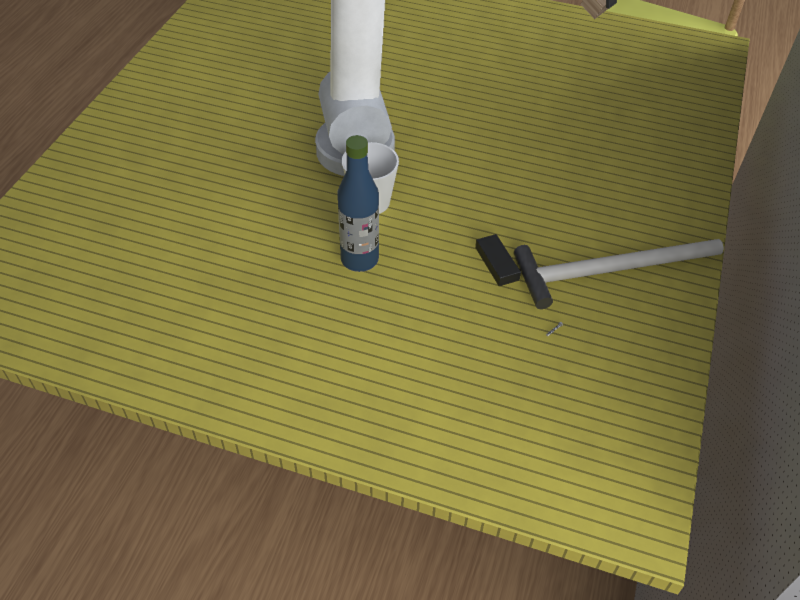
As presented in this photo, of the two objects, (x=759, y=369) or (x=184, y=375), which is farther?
(x=759, y=369)

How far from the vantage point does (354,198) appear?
3.907 ft

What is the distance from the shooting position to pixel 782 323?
1.22 metres

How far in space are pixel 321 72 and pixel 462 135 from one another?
32.3 centimetres

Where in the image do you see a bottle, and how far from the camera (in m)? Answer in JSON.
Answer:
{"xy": [358, 209], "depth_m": 1.201}

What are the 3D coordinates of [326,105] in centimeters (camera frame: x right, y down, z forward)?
(-12.1, -32.0, 138.6)

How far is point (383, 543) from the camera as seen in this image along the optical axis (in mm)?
1898

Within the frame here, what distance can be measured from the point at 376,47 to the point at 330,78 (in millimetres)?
136

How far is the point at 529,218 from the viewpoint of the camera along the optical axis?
4.547ft

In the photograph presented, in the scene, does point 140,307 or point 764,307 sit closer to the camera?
point 140,307

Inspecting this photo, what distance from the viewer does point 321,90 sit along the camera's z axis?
4.657ft

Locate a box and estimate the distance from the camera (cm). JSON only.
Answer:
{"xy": [497, 260], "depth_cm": 129.6}

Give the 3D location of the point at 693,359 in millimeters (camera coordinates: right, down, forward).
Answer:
(421, 85, 1208)

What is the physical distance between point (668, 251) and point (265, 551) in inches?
44.00

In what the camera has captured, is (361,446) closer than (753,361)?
Yes

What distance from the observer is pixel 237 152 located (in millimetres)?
1478

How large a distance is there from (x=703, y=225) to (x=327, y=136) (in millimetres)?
649

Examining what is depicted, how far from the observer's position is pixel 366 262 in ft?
4.23

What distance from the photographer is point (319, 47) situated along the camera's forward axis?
1.69 metres
